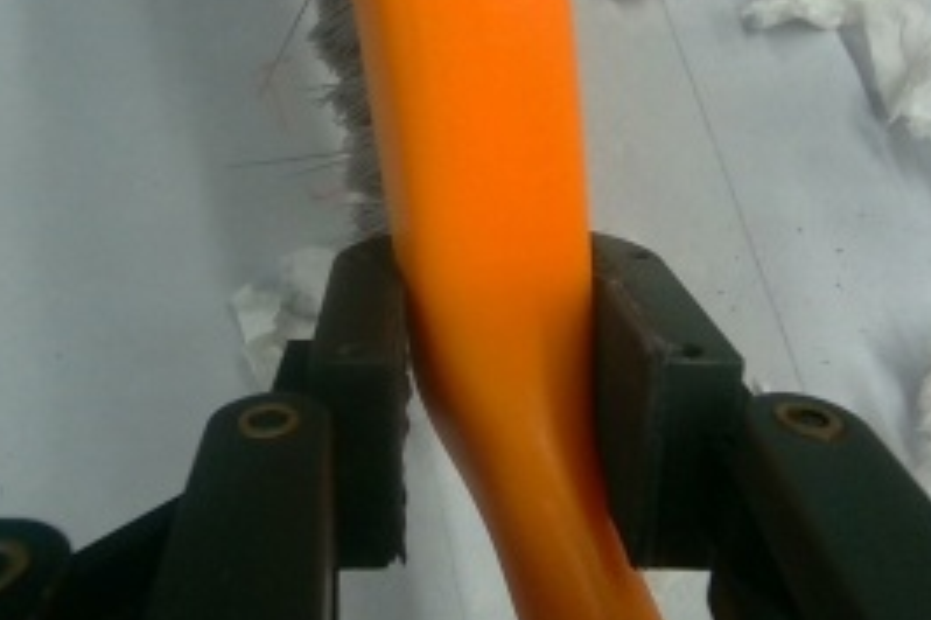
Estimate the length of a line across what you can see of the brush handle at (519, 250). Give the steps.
Physical size ≈ 2.2 cm
Endpoints: (403, 269), (590, 240)
Size in the image = √((590 - 403)² + (269 - 240)²) = 189 px
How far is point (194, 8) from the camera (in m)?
0.215
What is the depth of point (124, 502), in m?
0.172
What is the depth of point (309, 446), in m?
0.067
